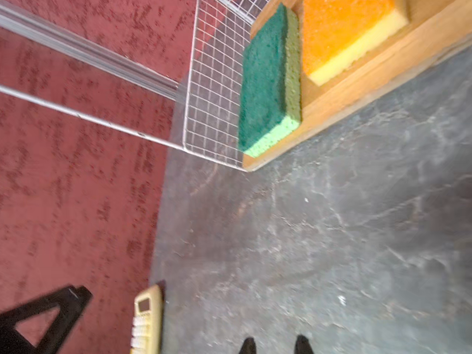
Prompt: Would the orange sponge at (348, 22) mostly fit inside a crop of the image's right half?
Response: yes

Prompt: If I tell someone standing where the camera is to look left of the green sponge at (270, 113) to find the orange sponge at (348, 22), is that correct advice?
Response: no

